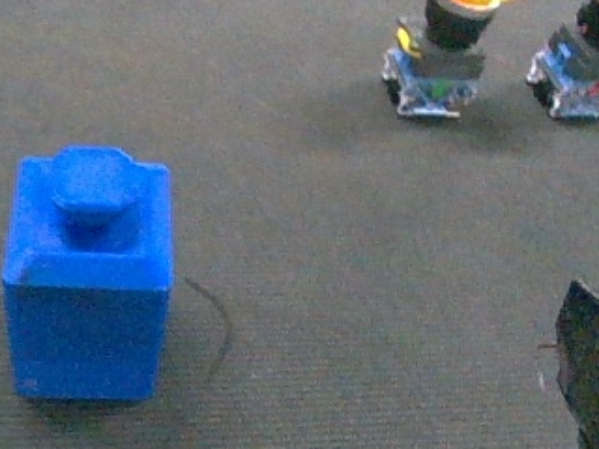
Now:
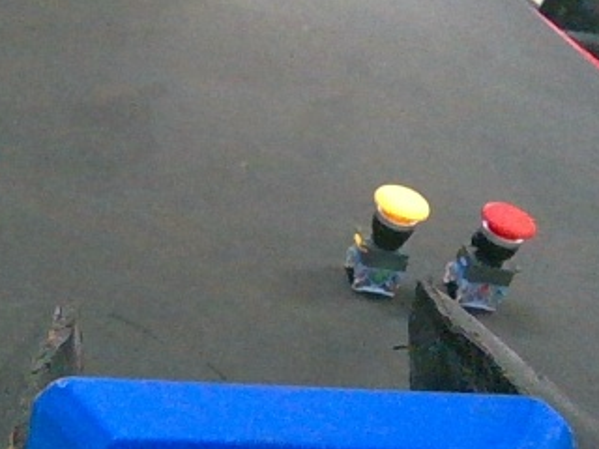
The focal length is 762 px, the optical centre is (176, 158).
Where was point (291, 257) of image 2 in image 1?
[299, 76]
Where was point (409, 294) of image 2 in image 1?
[484, 113]
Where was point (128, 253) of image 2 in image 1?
[46, 107]
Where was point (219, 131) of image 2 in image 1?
out of view
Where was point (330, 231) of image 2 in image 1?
[351, 25]
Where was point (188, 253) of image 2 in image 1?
[141, 93]
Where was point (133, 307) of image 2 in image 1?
hidden
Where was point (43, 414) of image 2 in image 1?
on the gripper
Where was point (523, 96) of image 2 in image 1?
out of view
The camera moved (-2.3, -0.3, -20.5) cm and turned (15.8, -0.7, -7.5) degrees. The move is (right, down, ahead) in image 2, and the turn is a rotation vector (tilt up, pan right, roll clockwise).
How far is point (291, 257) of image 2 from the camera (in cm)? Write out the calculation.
Match in image 1: (299, 76)
Lens distortion: small
With the camera's turn undone = (299, 76) rotated by (-15.8, 0.7, 7.5) degrees = (306, 305)
Parallax in y = 305 - 257 = 48 px
Pixels from centre = 305 - 158 = 147 px
Depth = (focal length * move down - pixels from centre * move ahead) / parallax = (762 * (-0.3) - 147 * (-20.5)) / 48 = (-228.6 - (-3013.5)) / 48 = 2784.9 / 48 = 58.0 cm
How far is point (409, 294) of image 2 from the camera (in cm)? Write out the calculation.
Match in image 1: (484, 113)
Lens distortion: small
With the camera's turn undone = (484, 113) rotated by (-15.8, 0.7, 7.5) degrees = (494, 369)
Parallax in x = 494 - 409 = 85 px
Pixels from centre = 494 - 176 = 318 px
Depth = (focal length * move right - pixels from centre * move ahead) / parallax = (762 * (-2.3) - 318 * (-20.5)) / 85 = (-1752.6 - (-6519)) / 85 = 4766.4 / 85 = 56.1 cm
